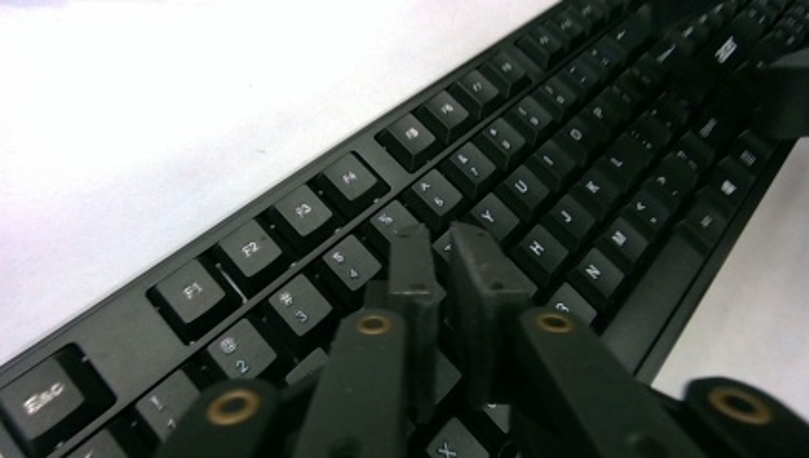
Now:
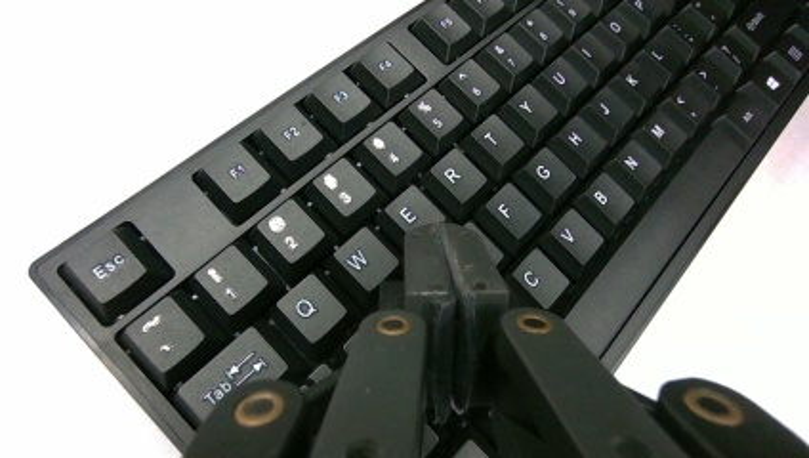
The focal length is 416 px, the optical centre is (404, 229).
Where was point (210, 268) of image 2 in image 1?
[153, 395]
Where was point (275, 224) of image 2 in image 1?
[226, 345]
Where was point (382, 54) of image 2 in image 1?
[346, 165]
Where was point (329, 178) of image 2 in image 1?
[285, 294]
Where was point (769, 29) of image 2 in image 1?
[722, 134]
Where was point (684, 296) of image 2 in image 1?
hidden
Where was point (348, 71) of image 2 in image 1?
[312, 181]
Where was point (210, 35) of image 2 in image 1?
[184, 137]
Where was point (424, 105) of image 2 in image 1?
[386, 217]
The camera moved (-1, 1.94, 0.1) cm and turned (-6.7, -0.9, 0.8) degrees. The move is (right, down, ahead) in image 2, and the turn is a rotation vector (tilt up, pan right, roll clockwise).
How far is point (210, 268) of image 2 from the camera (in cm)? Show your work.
In image 1: (153, 395)
Lens distortion: small
Without the rotation = (153, 395) rotated by (6.7, 0.9, -0.8) degrees = (173, 343)
Parallax in y = 343 − 268 = 75 px
Pixels from centre = 343 − 229 = 114 px
Depth = (focal length × move down − pixels from centre × move ahead) / parallax = (416 × 1.94 − 114 × 0.1) / 75 = (807.04 − 11.4) / 75 = 795.64 / 75 = 10.6 cm
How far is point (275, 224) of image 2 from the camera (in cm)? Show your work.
In image 1: (226, 345)
Lens distortion: small
Without the rotation = (226, 345) rotated by (6.7, 0.9, -0.8) degrees = (239, 296)
Parallax in y = 296 − 224 = 72 px
Pixels from centre = 296 − 229 = 67 px
Depth = (focal length × move down − pixels from centre × move ahead) / parallax = (416 × 1.94 − 67 × 0.1) / 72 = (807.04 − 6.7) / 72 = 800.34 / 72 = 11.1 cm
